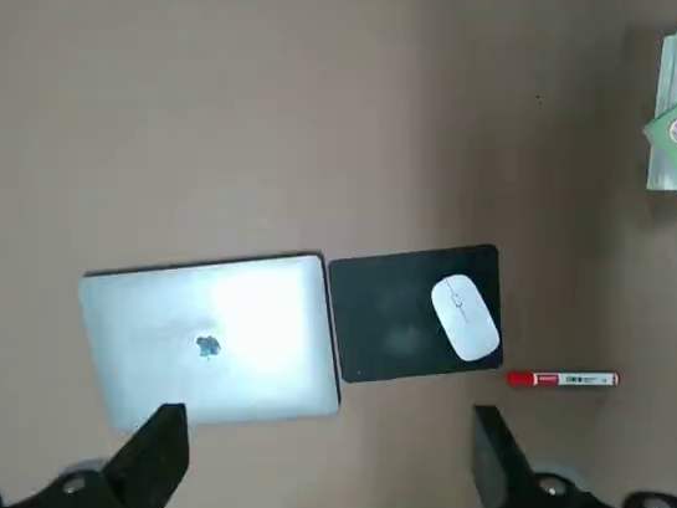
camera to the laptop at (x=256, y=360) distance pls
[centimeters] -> around 61.6 centimeters
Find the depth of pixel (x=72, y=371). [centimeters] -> around 64.0 centimeters
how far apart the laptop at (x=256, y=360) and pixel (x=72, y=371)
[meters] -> around 0.245 meters
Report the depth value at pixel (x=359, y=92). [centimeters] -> around 55.6 centimeters
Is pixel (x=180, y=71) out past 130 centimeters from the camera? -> nope
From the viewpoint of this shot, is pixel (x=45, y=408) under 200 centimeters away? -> yep
